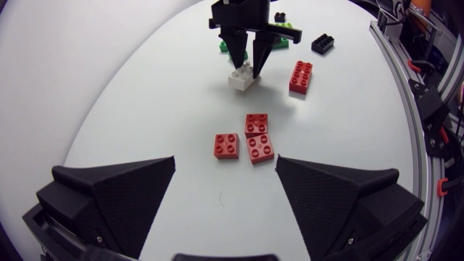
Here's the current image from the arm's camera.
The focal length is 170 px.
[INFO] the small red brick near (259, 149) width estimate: 0.03 meters.
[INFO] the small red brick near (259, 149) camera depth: 0.21 meters.
